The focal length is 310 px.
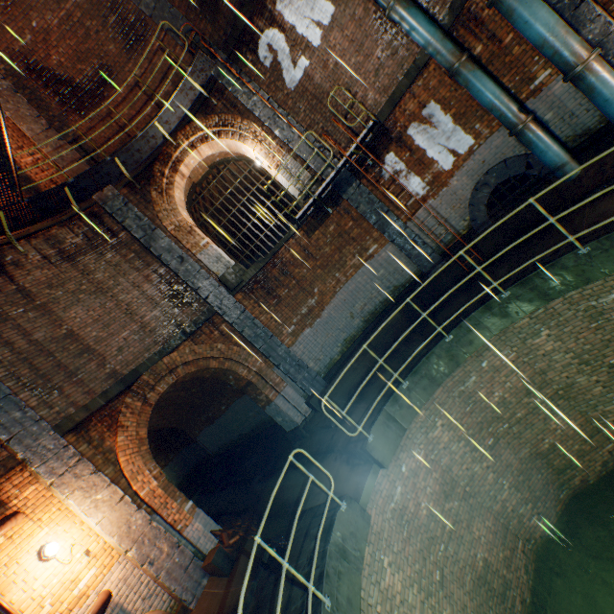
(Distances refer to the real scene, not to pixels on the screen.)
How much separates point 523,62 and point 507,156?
1939mm

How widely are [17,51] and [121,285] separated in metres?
7.41

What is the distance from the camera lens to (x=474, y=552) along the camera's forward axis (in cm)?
659

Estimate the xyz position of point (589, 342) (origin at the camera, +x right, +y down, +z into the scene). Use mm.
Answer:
(5871, 748, 6379)

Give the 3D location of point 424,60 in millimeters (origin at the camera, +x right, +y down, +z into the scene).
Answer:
(2895, -6062, 7562)

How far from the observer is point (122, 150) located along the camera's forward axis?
8.98 m

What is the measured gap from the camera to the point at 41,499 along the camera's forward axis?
560 cm

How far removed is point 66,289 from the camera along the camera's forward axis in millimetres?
8312

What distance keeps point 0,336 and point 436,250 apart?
11.6 meters

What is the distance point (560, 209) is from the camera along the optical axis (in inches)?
267

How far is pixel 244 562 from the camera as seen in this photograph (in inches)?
245

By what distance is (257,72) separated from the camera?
371 inches

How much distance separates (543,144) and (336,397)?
321 inches

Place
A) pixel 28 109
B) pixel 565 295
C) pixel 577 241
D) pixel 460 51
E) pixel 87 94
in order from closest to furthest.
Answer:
pixel 577 241 < pixel 565 295 < pixel 460 51 < pixel 28 109 < pixel 87 94

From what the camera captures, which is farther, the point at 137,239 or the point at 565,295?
the point at 137,239

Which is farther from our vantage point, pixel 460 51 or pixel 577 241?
pixel 460 51

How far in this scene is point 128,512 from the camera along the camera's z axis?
613 cm

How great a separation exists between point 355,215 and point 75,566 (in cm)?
1040

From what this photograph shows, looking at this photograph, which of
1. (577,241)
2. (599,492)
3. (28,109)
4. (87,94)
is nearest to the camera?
(577,241)

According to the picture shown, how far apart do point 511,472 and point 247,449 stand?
33.9 ft

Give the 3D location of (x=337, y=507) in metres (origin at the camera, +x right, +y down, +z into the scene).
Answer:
(0.54, 3.56, 5.47)

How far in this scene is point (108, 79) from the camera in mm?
9812

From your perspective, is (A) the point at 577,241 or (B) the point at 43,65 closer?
(A) the point at 577,241
